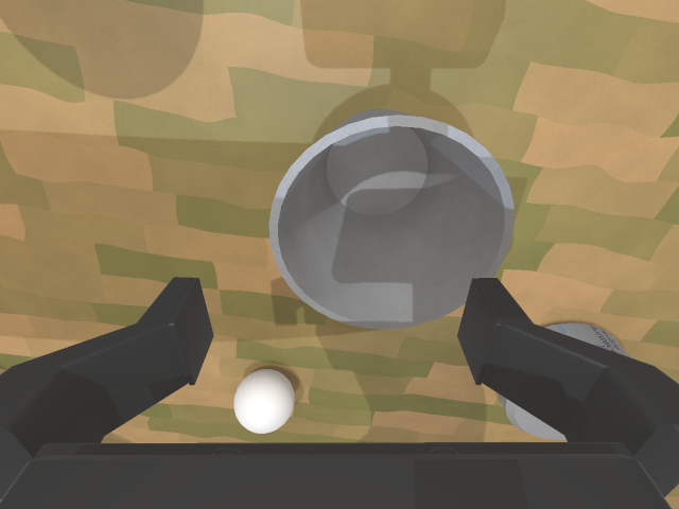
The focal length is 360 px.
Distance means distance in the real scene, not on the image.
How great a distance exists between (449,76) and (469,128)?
26mm

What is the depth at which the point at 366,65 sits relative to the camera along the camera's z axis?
0.16 metres

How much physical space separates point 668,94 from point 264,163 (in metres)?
0.19

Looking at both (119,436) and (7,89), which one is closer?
(7,89)

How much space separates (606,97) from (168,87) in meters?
0.20

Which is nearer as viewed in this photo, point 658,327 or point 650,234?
point 650,234

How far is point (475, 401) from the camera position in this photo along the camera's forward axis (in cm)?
28.5

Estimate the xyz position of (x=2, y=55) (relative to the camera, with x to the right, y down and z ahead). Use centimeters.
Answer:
(-15.3, -9.0, 16.2)

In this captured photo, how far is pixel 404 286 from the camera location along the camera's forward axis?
153 mm

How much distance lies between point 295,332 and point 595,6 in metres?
0.23

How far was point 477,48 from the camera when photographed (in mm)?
155

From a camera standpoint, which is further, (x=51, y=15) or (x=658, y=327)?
(x=658, y=327)

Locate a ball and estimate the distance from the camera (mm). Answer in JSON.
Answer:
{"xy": [263, 401], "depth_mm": 237}

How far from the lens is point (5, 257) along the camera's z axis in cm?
22.2

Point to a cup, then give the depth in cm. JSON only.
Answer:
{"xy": [390, 221], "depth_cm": 18.9}

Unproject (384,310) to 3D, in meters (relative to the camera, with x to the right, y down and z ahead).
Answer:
(0.018, 0.023, 0.146)

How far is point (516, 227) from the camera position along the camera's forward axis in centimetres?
20.1

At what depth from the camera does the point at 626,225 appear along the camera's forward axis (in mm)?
198

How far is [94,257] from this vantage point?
220 mm
